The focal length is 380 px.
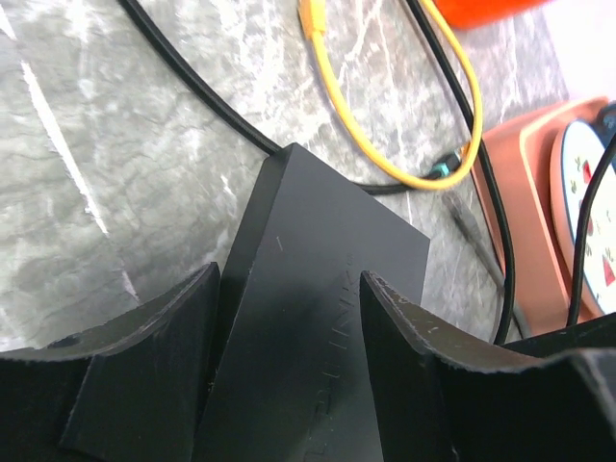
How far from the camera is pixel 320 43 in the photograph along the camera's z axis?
0.203m

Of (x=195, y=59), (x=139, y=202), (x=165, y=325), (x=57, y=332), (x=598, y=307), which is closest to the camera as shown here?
(x=165, y=325)

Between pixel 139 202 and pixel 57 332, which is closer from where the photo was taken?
pixel 57 332

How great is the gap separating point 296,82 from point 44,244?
5.57 inches

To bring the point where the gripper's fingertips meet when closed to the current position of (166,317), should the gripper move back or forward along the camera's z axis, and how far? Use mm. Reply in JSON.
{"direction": "back", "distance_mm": 56}

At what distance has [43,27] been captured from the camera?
0.432 feet

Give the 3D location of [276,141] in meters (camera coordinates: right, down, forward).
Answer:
(-0.015, -0.045, 0.187)

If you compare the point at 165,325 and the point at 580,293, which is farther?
the point at 580,293

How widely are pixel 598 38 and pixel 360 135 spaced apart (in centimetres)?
53.0

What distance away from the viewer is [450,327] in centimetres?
9.0

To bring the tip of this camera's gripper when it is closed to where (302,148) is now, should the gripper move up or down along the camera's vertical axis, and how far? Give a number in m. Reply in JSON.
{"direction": "up", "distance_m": 0.053}

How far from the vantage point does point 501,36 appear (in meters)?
0.391

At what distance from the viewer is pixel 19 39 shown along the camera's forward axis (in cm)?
12.7

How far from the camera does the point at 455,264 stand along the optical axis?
0.267 meters

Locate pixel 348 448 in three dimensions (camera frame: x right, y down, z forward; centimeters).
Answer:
(1.7, 8.7, 15.2)

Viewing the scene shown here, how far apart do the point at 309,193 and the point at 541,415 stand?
0.125 m

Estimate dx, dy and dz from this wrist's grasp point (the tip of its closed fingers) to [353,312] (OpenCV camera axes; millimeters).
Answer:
(26, 16, 14)

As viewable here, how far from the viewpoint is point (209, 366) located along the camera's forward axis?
125 mm

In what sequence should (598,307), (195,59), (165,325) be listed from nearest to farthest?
(165,325) → (195,59) → (598,307)

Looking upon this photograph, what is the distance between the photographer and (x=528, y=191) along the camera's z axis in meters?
0.279

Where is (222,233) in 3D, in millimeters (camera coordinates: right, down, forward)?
(-36, 0, 162)

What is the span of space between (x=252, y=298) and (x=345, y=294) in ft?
0.147

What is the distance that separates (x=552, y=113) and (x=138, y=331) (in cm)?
37.9

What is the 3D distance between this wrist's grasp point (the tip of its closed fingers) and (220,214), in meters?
0.042

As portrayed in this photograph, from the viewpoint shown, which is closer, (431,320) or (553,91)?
(431,320)

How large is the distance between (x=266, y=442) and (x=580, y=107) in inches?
18.19

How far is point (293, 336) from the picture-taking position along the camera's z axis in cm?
14.3
